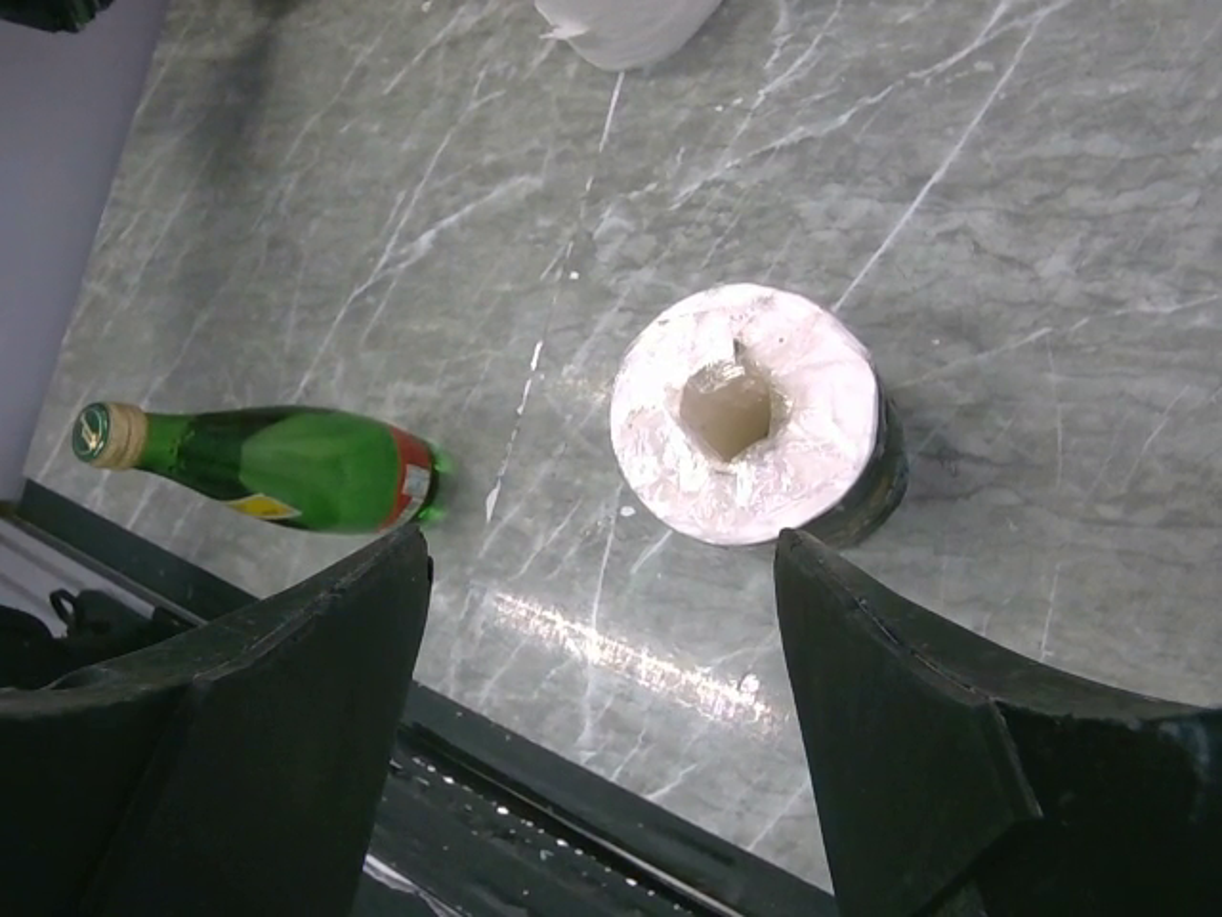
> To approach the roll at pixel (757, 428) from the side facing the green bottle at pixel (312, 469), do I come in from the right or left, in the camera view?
left
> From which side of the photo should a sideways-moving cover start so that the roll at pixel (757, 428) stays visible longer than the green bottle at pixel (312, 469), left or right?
left
